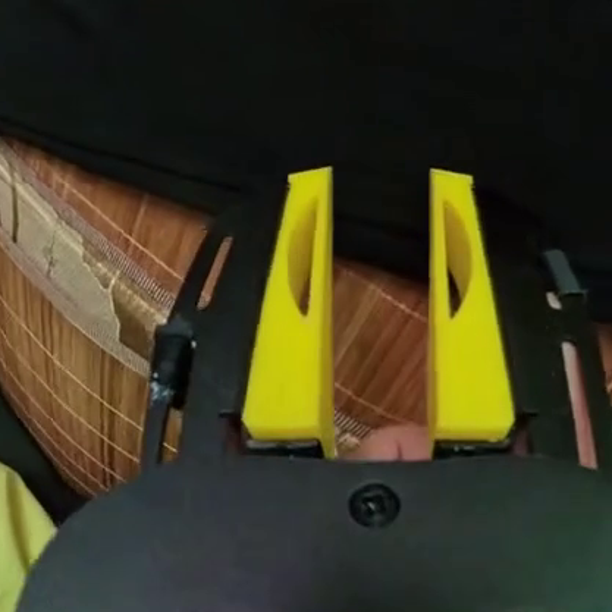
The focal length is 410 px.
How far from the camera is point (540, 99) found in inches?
5.50

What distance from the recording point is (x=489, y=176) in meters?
0.16

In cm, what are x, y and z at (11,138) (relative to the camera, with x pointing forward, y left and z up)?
(28.7, 26.1, 12.1)

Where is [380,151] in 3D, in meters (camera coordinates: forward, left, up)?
(0.175, -0.034, 0.070)

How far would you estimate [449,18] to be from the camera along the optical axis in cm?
13.9

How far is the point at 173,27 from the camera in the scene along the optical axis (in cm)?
18.9

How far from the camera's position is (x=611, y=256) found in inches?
6.03

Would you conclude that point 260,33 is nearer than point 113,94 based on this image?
Yes

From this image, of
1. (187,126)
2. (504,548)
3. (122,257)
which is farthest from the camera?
(122,257)

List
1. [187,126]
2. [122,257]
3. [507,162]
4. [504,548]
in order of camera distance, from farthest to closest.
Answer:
[122,257] → [187,126] → [507,162] → [504,548]

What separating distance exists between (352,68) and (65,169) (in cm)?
22.8

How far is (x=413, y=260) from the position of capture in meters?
0.19

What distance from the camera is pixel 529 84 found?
0.14m

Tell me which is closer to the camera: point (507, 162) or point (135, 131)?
point (507, 162)

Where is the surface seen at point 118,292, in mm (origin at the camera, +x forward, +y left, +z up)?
(287, 136, 4)

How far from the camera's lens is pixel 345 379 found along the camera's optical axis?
9.43 inches

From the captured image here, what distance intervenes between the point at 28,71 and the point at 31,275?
156mm

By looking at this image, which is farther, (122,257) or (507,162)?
(122,257)

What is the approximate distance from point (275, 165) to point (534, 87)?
5.12 inches

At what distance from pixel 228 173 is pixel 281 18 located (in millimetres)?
85

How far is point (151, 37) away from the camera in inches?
7.72

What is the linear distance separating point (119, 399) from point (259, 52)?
279 millimetres

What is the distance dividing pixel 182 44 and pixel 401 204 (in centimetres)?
15.0
